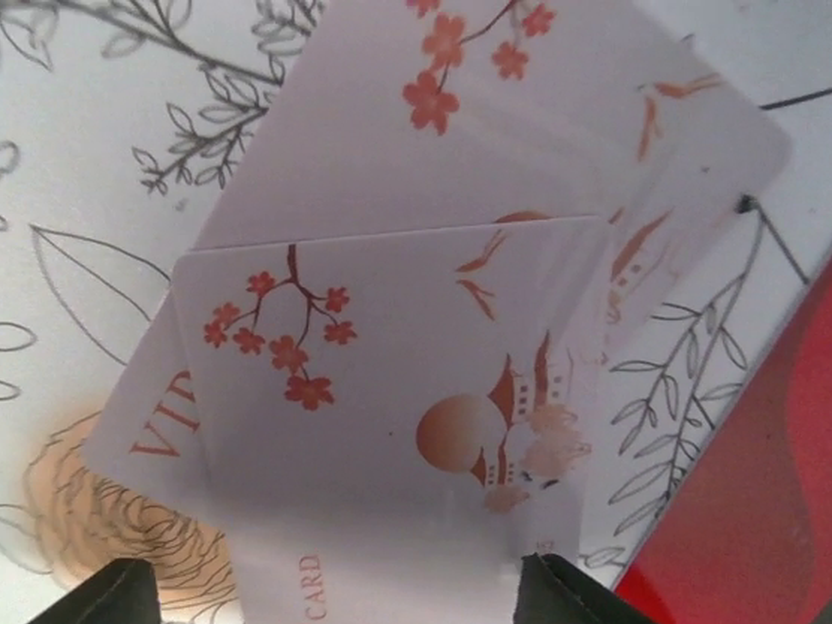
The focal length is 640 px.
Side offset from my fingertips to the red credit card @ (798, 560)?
7.3cm to the right.

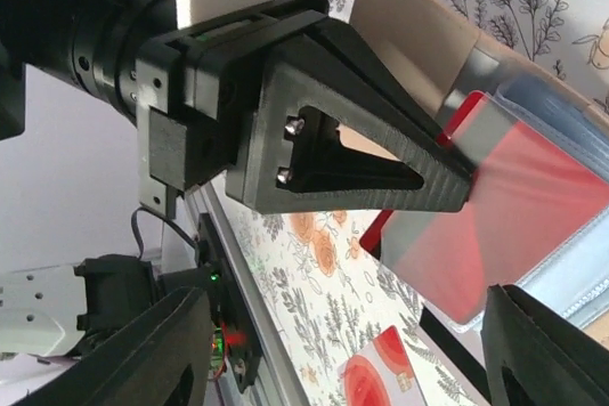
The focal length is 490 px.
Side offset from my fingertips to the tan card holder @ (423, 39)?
2.5cm to the right.

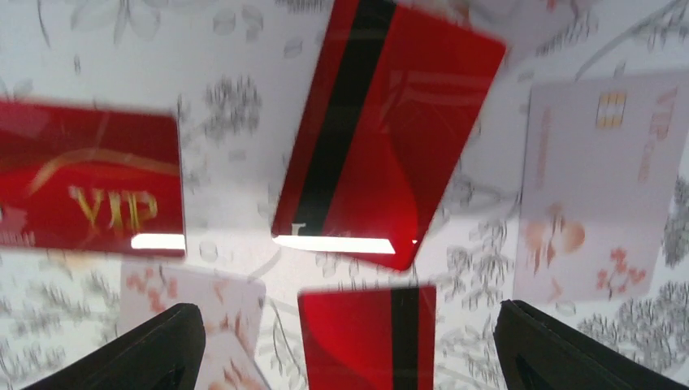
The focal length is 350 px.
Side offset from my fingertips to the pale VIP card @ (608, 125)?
8.5cm to the right.

